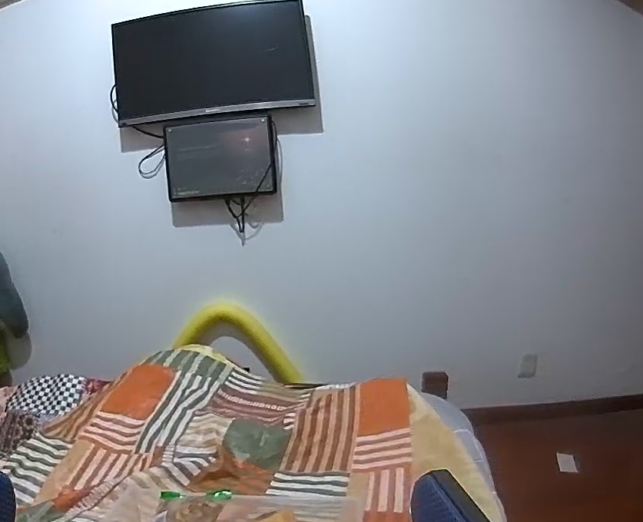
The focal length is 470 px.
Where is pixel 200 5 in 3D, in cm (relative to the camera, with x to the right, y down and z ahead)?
(-40.7, -103.2, 165.3)

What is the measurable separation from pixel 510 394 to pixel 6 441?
191.8 centimetres

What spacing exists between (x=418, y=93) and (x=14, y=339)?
78.25 inches

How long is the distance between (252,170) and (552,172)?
1219 mm

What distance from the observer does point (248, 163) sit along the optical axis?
1.668 m

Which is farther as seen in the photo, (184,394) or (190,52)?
(190,52)

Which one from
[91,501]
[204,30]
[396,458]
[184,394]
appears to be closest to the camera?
[91,501]

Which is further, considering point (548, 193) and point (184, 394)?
point (548, 193)

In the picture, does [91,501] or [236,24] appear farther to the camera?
[236,24]

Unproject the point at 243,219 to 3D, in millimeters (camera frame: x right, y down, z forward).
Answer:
(-286, -156, 1768)

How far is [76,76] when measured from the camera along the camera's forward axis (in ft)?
5.439

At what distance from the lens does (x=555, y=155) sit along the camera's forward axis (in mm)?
1787

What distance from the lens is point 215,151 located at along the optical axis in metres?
1.657

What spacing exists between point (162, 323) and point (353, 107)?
3.709 feet

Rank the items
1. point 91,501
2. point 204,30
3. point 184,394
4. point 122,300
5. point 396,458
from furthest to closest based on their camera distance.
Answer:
point 122,300, point 204,30, point 184,394, point 396,458, point 91,501

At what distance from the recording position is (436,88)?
1737mm

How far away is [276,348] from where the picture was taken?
5.996ft

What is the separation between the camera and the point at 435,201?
5.876ft

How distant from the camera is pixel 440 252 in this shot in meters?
1.817

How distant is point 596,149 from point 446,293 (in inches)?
38.10

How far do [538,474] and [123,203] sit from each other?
188.3cm

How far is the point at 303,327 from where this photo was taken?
6.006 ft

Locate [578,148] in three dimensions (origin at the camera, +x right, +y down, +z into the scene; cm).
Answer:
(111.6, -51.4, 178.8)
